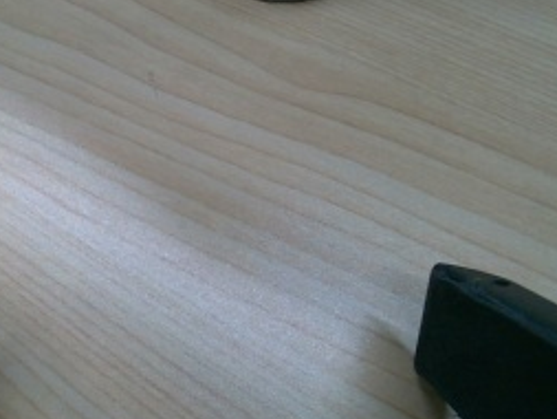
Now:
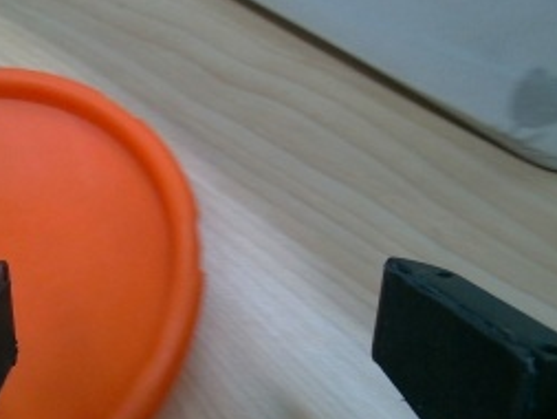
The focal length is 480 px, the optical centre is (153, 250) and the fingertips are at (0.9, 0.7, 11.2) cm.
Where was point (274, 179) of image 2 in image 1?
out of view
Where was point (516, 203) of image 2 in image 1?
[234, 36]
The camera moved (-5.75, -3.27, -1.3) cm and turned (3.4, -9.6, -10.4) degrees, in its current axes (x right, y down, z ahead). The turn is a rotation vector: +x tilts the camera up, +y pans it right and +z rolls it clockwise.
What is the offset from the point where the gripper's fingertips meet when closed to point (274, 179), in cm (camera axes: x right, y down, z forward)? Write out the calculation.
Match in image 1: out of view, so can't triangulate
Depth by eye ~ 16.2 cm
Right of the camera = (x - centre x) * depth / focal length = (274 - 153) * 16.2 / 480 = 4.1 cm
Down from the camera = (y - centre y) * depth / focal length = (179 - 250) * 16.2 / 480 = -2.4 cm
Offset = (right, down, depth) - fingertips = (4.1, -2.4, 16.2) - (0.9, 0.7, 11.2) = (3.2, -3.1, 5.0) cm
Between the fingers? no
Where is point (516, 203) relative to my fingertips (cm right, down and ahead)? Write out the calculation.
Match in image 1: (234, 36)
Lens distortion: small
Corrected for the turn = (234, 36) rotated by (-3.4, 9.6, 10.4) degrees = (353, 85)
Shift in x = 353 - 516 = -163 px
Pixels from centre = 353 - 153 = 200 px
Depth = (focal length * move right - pixels from centre * move ahead) / shift = (480 * (-5.75) - 200 * (-1.3)) / (-163) = (-2760 - (-260)) / (-163) = -2500 / (-163) = 15.3 cm
Right of the camera = (x - centre x) * depth / focal length = (516 - 153) * 15.3 / 480 = 11.6 cm
Down from the camera = (y - centre y) * depth / focal length = (203 - 250) * 15.3 / 480 = -1.5 cm
Offset = (right, down, depth) - fingertips = (11.6, -1.5, 15.3) - (0.9, 0.7, 11.2) = (10.7, -2.2, 4.1) cm
Between the fingers? no
